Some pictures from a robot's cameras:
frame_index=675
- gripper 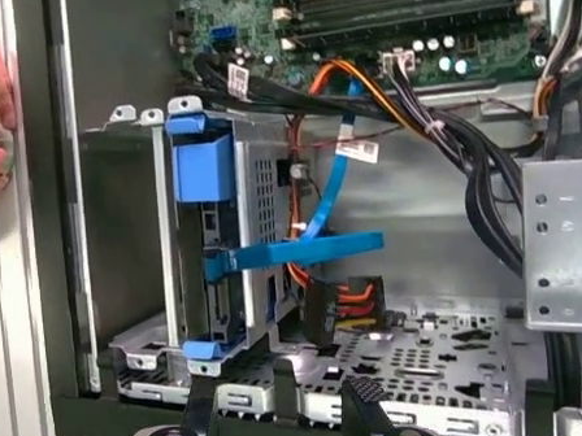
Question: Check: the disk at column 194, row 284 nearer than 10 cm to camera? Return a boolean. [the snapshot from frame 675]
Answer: false

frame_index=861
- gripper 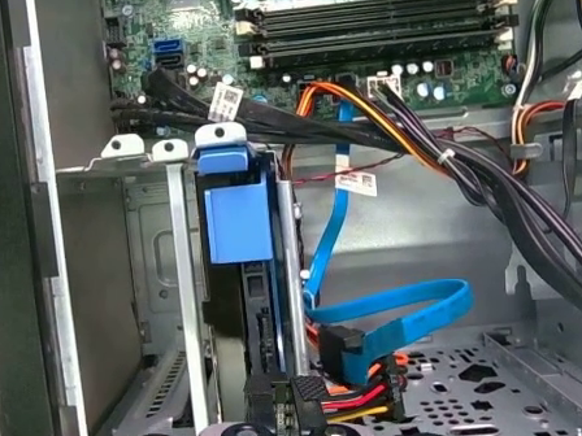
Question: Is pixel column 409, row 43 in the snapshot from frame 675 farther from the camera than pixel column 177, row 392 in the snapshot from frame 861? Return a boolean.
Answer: true

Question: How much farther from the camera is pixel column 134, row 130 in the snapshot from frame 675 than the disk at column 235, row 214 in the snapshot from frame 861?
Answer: 7.7 cm

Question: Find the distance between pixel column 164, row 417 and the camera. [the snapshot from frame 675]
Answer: 23.7 cm

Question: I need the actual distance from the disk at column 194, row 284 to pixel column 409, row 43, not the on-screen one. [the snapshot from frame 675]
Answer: 20.7 cm

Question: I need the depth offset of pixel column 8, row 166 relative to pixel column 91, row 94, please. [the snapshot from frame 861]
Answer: -10.4 cm

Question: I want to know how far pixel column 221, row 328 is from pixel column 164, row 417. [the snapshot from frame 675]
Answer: 4.8 cm

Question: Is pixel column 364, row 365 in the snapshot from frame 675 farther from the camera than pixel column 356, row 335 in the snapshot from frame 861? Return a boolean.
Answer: true

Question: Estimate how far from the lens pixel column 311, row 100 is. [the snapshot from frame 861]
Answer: 28.0 cm

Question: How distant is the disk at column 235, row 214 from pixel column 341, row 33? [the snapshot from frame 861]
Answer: 17.6 cm

